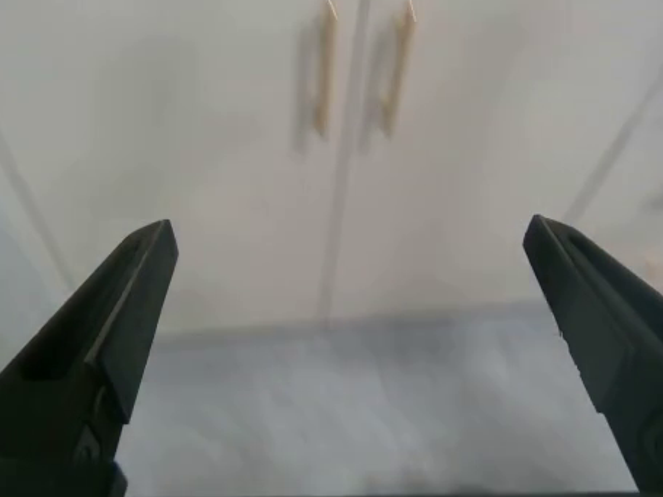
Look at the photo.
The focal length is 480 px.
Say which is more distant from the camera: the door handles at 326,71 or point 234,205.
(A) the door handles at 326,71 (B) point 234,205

B

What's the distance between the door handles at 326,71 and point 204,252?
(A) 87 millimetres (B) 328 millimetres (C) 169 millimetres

B

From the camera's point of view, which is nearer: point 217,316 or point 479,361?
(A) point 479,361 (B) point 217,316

B

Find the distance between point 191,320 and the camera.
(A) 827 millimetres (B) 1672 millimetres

A

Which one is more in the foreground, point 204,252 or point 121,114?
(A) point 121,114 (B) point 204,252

A

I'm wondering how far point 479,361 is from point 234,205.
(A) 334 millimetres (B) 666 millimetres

B

